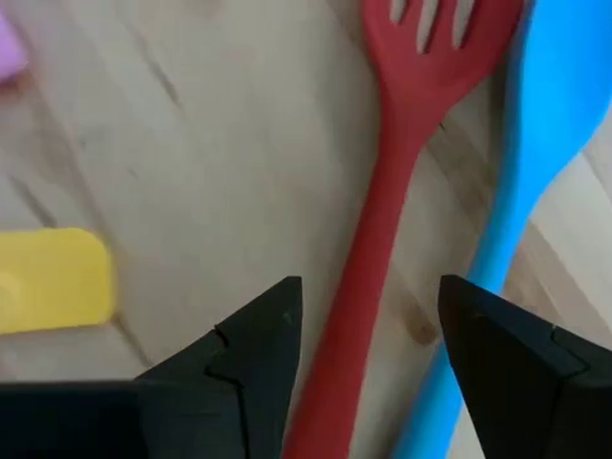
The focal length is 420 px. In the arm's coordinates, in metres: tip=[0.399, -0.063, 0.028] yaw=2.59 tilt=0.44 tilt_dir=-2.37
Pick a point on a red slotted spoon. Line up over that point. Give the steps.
Red slotted spoon: at (384, 247)
Going straight down, the gripper lands at: (363, 289)
Offset right in the image ≈ 0.007 m
Offset up in the image ≈ 0.014 m
Image right, in the arm's axes = (cos(yaw), sin(yaw)) = (cos(2.59), sin(2.59)) = (-0.852, 0.524)
Image up, in the arm's axes = (-sin(yaw), cos(yaw)) = (-0.524, -0.852)
Move = offset right × image right + offset up × image up = 0.007 × (-0.852, 0.524) + 0.014 × (-0.524, -0.852) = (-0.013, -0.008) m
Target = tip + move = (0.399, -0.063) + (-0.013, -0.008) = (0.386, -0.071) m
Length of the move = √((-0.013)² + (-0.008)²) = 0.015 m
Already lined up (within 0.02 m)? 0.015 < 0.02, so yes
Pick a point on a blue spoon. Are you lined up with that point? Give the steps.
Blue spoon: at (534, 191)
Going straight down, the gripper lands at: (363, 289)
Offset right in the image ≈ 0.060 m
Offset up in the image ≈ 0.034 m
Image right, in the arm's axes = (cos(yaw), sin(yaw)) = (cos(2.59), sin(2.59)) = (-0.852, 0.524)
Image up, in the arm's axes = (-sin(yaw), cos(yaw)) = (-0.524, -0.852)
Move = offset right × image right + offset up × image up = 0.060 × (-0.852, 0.524) + 0.034 × (-0.524, -0.852) = (-0.069, 0.002) m
Target = tip + move = (0.399, -0.063) + (-0.069, 0.002) = (0.330, -0.061) m
Length of the move = √((-0.069)² + 0.002²) = 0.069 m
Lined up (within 0.02 m)? 0.069 ≥ 0.02, so no
